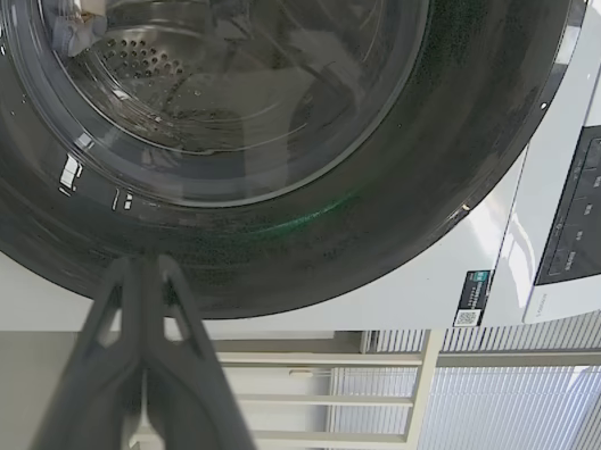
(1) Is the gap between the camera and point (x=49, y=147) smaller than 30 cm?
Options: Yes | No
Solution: No
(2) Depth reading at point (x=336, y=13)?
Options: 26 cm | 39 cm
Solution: 39 cm
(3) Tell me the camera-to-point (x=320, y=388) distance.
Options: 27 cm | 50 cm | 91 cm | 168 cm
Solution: 168 cm
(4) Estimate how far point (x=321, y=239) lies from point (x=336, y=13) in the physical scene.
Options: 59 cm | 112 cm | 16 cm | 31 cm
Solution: 16 cm
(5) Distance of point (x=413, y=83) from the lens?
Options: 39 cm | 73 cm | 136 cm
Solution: 39 cm
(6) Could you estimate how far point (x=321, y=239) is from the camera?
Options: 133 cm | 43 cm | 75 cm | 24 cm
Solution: 43 cm
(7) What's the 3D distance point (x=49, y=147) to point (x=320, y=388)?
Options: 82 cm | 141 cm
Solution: 141 cm
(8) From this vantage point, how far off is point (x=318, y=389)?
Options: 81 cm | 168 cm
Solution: 168 cm
